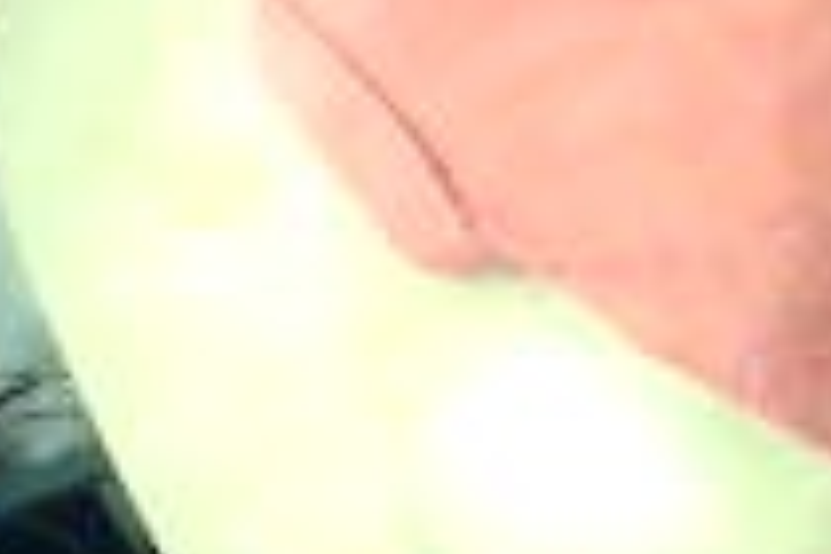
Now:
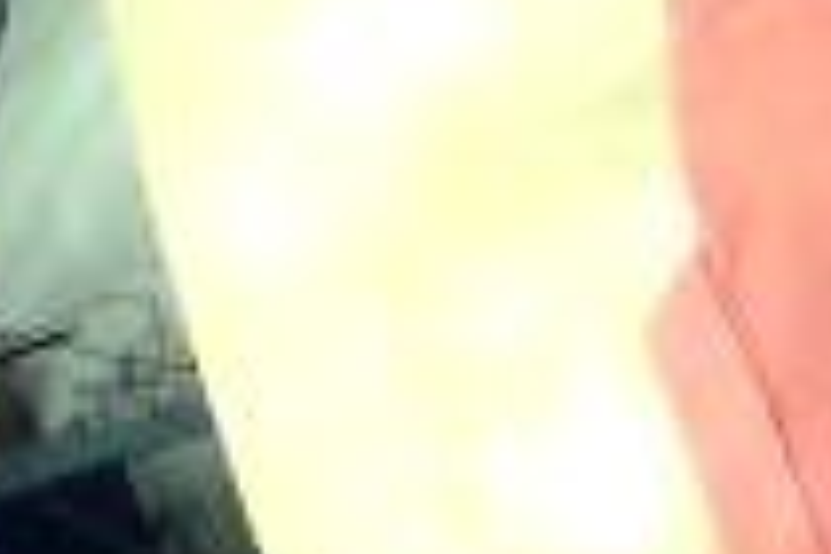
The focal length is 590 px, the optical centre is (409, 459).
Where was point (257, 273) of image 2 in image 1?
[61, 193]
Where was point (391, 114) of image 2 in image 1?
[120, 20]
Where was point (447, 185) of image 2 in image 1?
[160, 52]
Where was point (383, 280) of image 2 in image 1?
[135, 150]
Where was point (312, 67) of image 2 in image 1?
[72, 13]
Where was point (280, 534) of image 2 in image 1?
[121, 429]
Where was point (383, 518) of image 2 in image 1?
[180, 370]
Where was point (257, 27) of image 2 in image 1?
[38, 3]
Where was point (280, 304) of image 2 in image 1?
[78, 210]
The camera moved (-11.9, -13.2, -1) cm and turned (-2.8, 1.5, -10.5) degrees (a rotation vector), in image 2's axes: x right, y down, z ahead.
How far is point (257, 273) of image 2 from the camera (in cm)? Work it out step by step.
In image 1: (61, 193)
Lens distortion: too large to triangulate
Estimated depth ~ 35.1 cm
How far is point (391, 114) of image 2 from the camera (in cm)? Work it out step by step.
In image 1: (120, 20)
Lens distortion: too large to triangulate
Estimated depth ~ 27.4 cm
